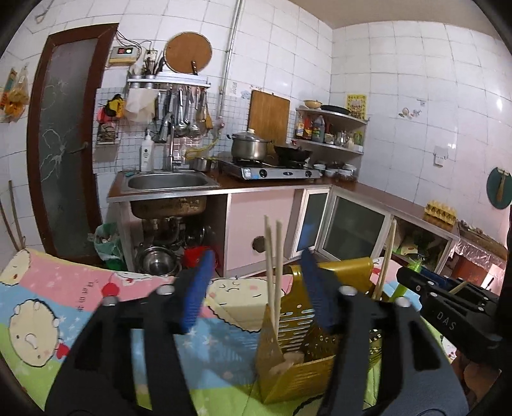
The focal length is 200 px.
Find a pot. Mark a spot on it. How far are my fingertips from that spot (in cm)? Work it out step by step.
Where the fingertips would meet: at (255, 255), depth ≈ 13.1 cm
Pot: at (248, 146), depth ≈ 121.4 cm
Forward = object depth - fingertip depth = 121.4 - 13.1 = 108.3 cm
Right of the fingertips ≈ -4.8 cm
Down from the fingertips ≈ -39.5 cm
Total distance = √(forward² + right² + down²) = √(108.3² + (-4.8)² + (-39.5)²) = 115.4 cm
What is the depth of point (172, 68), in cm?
105.8
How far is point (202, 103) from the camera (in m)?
1.254
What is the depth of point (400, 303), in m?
0.062
